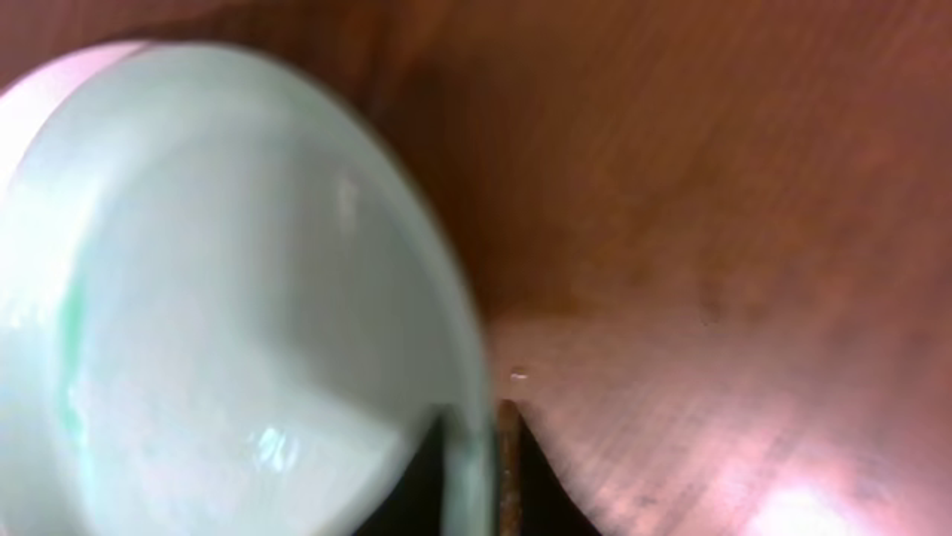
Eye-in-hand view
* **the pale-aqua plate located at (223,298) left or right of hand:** left
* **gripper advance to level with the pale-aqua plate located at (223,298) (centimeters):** 6.6
